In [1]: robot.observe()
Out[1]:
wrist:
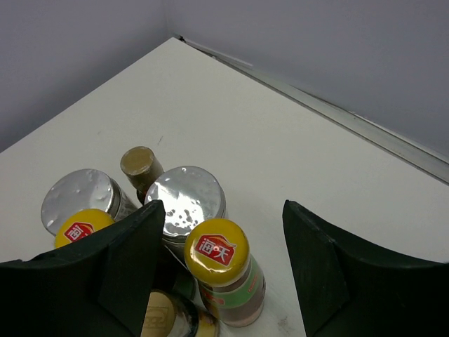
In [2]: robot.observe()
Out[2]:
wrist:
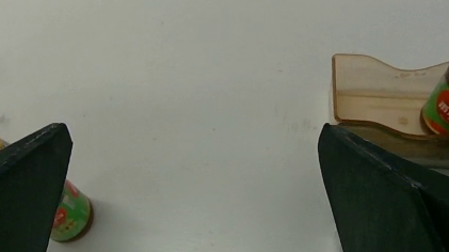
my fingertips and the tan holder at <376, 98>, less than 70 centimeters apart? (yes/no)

yes

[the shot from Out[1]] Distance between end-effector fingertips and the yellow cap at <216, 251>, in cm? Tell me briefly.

Looks like 2.5 centimeters.

